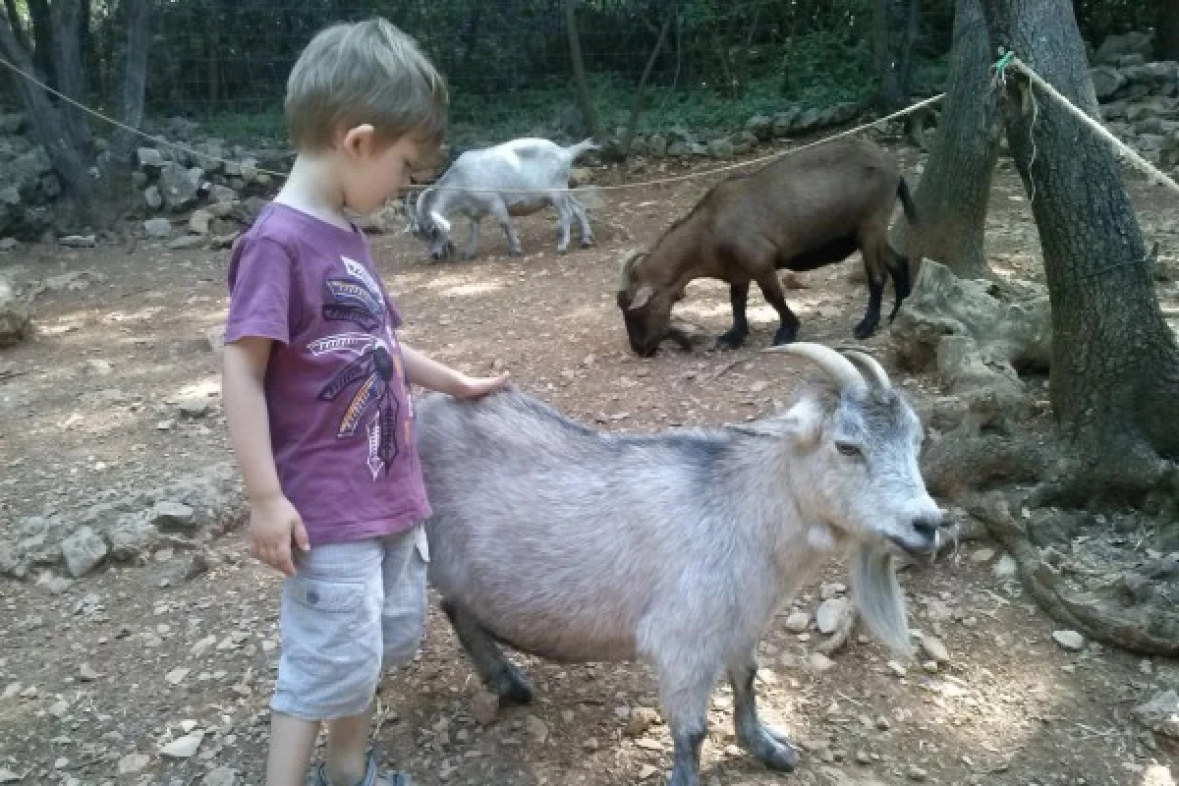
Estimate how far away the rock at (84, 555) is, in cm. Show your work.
Opposite edges: (64, 563), (103, 537)
Real size ~ 15.7 cm
Size in pixels = sqrt((103 - 64)**2 + (563 - 537)**2) = 47 px
Focal length ~ 1030 px
Distance = focal length * real size / size in pixels = 1030 * 15.7 / 47 = 344.1 cm
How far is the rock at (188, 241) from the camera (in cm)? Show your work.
Opposite edges: (166, 244), (206, 239)
Real size ~ 33.4 cm
Size in pixels = sqrt((206 - 166)**2 + (244 - 239)**2) = 40 px
Distance = focal length * real size / size in pixels = 1030 * 33.4 / 40 = 860.0 cm
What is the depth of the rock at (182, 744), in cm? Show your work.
Opposite edges: (160, 752), (204, 734)
Real size ~ 12.2 cm
Size in pixels = sqrt((204 - 160)**2 + (752 - 734)**2) = 48 px
Distance = focal length * real size / size in pixels = 1030 * 12.2 / 48 = 261.8 cm
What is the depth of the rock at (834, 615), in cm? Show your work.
Opposite edges: (831, 598), (831, 633)
Real size ~ 10.7 cm
Size in pixels = 633 - 598 = 35 px
Distance = focal length * real size / size in pixels = 1030 * 10.7 / 35 = 314.9 cm
